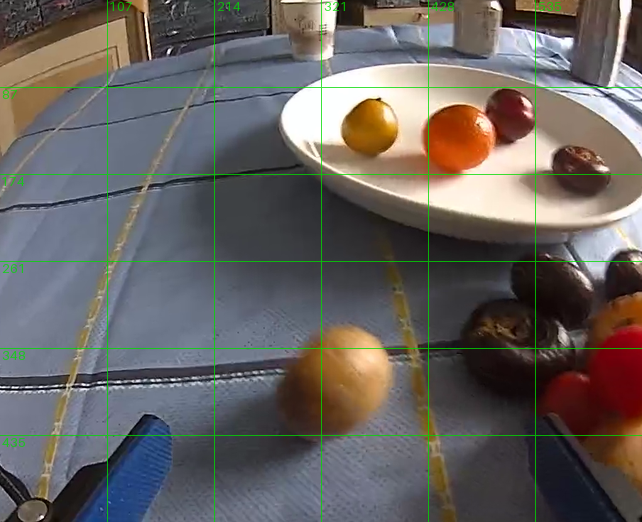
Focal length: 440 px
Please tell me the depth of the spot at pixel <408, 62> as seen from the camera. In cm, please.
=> I'd estimate 50.8 centimeters.
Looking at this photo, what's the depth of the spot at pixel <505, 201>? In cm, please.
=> Roughly 24.5 centimeters from the viewpoint.
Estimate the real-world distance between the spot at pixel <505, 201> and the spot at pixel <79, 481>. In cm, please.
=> I get 25.0 centimeters.
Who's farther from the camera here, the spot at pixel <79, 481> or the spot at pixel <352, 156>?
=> Looks like the spot at pixel <352, 156>.
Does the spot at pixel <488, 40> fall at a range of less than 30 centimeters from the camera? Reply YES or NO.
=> NO
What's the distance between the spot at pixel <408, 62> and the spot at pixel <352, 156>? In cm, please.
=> approx 30.1 centimeters
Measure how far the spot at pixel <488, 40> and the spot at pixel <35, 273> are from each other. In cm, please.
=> Looks like 58.1 centimeters.
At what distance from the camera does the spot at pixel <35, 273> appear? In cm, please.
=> Roughly 23.5 centimeters from the viewpoint.
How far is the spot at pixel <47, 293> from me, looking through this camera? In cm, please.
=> It's 22.0 centimeters away.
